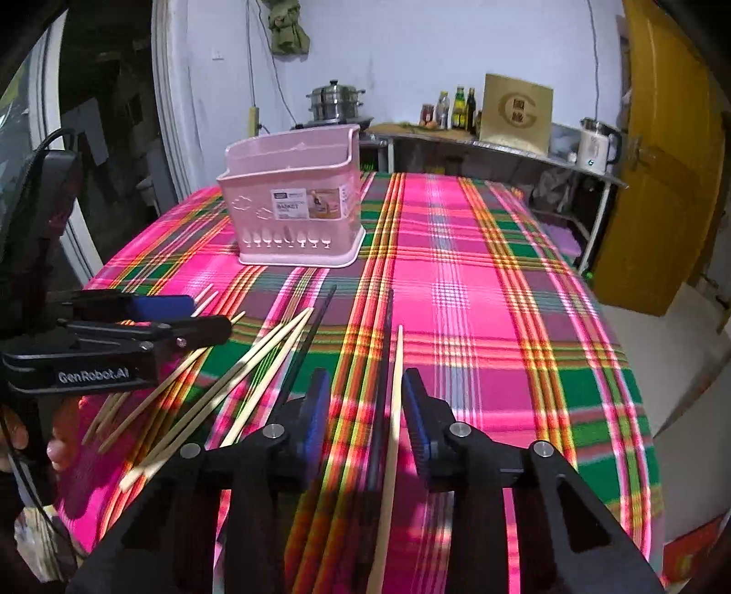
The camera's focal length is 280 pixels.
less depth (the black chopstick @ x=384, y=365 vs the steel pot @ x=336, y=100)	the black chopstick
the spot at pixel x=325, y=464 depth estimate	14.5 cm
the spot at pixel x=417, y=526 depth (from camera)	11.5 cm
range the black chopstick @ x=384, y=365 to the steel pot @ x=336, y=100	135.7 cm
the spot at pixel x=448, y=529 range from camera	11.1 cm
